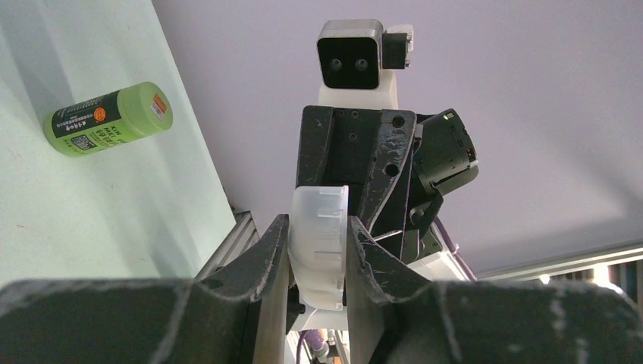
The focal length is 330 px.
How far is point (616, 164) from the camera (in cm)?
66.9
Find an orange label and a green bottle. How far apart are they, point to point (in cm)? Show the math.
Orange label: at (99, 113), depth ≈ 30.2 cm
Green bottle: at (126, 115), depth ≈ 30.1 cm
Gap in the image plane ≈ 2.6 cm
Depth gap = 30.2 − 30.1 = 0.1 cm
Straight-line distance = √(gap in the image plane² + depth gap²) = √(2.6² + 0.1²) = 2.6 cm
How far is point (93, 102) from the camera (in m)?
0.306
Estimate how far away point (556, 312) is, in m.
0.033
